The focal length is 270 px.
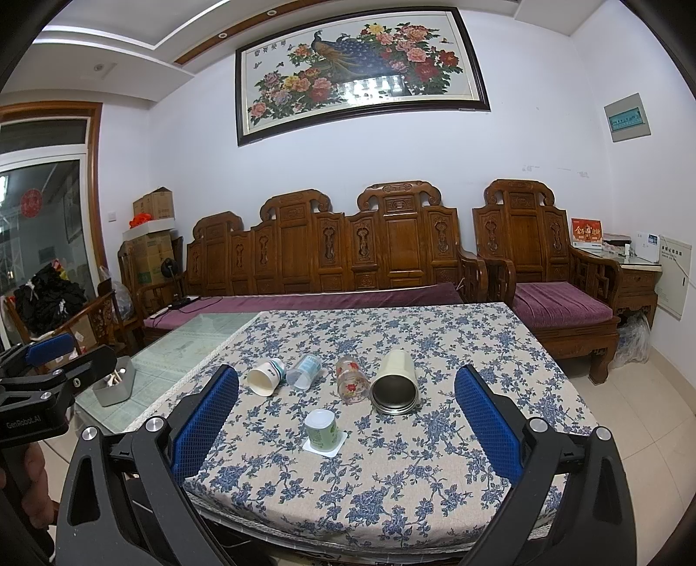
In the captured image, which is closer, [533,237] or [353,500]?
[353,500]

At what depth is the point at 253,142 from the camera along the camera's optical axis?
1.698 meters

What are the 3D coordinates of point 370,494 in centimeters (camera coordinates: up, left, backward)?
(-28.6, -3.5, -30.3)

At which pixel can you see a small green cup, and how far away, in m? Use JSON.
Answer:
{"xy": [321, 429], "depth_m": 0.378}

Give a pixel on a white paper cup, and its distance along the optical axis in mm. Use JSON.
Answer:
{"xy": [266, 378], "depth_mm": 548}

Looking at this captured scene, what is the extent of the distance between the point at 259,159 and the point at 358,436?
1.918m

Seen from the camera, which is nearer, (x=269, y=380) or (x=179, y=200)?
(x=269, y=380)

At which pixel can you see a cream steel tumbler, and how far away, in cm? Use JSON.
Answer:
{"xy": [395, 383], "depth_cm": 48.4}

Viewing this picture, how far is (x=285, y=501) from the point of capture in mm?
297

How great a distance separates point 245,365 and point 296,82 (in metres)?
1.894

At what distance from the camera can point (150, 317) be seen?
1.496m

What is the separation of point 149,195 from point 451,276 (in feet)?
8.279

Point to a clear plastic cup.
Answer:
[303,371]

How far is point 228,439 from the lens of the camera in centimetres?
42.3

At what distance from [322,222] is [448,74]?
1.373 meters

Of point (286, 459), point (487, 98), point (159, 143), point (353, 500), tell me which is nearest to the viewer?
point (353, 500)

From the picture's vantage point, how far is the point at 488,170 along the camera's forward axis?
1.397 metres

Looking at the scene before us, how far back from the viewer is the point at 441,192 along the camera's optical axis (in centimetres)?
151.9

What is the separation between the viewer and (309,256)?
1.755 m

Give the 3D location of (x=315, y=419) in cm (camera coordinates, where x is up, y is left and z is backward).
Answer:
(-20.4, 5.0, -39.9)

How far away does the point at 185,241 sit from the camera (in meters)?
2.085
